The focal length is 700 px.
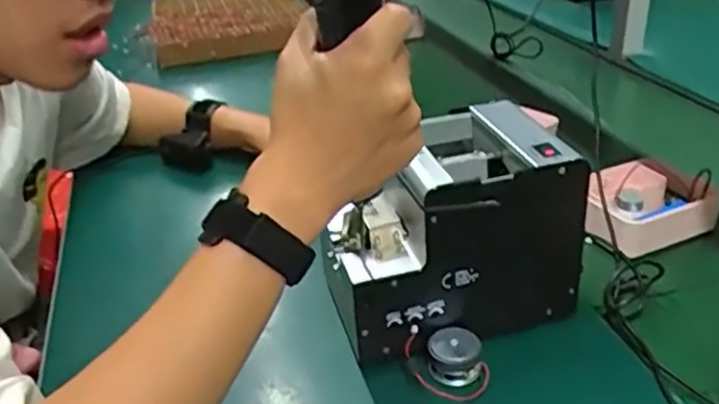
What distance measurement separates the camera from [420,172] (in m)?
0.498

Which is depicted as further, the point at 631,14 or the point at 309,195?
the point at 631,14

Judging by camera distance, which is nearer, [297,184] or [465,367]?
[297,184]

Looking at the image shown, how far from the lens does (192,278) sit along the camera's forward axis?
0.378 metres

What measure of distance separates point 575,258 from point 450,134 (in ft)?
0.474

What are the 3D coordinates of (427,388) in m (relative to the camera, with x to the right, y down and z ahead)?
(0.049, 0.133, 0.499)

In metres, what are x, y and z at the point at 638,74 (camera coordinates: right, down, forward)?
(0.473, -0.216, 1.180)

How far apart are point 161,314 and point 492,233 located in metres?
0.239

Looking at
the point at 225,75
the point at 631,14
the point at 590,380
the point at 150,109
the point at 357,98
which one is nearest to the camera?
the point at 357,98

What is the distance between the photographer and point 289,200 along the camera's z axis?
1.305ft

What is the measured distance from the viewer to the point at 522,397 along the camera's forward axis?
49.0cm

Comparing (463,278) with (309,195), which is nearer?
(309,195)

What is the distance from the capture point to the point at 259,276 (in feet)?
1.271

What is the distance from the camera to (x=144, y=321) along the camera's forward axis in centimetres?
37.7

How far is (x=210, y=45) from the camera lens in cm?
119.9

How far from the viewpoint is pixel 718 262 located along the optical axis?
25.75 inches

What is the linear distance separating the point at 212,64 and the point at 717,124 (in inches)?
35.50

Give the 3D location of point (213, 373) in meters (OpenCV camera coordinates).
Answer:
(-0.080, 0.094, 0.382)

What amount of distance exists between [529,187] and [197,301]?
0.804 feet

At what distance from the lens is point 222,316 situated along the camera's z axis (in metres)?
0.378

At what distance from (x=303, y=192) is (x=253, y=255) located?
4.7cm

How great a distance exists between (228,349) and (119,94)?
0.583m

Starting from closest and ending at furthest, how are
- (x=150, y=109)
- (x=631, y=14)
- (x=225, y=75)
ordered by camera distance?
1. (x=150, y=109)
2. (x=631, y=14)
3. (x=225, y=75)
